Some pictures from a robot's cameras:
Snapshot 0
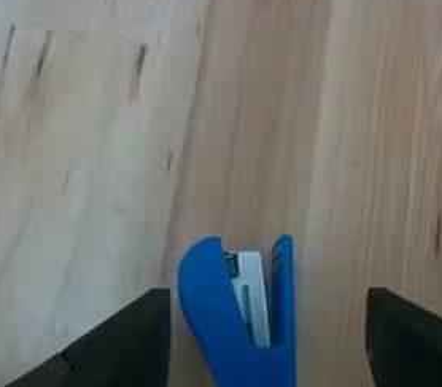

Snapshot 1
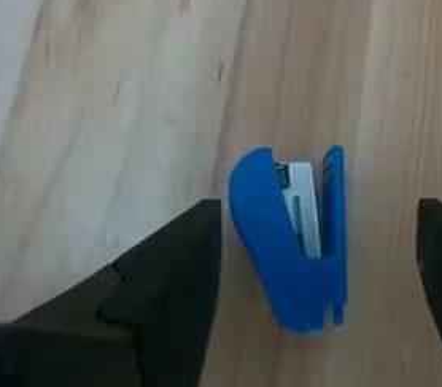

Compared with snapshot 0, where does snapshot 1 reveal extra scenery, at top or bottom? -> bottom
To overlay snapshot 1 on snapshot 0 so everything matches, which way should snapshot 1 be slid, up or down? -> down
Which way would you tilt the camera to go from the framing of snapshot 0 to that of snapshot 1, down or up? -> down
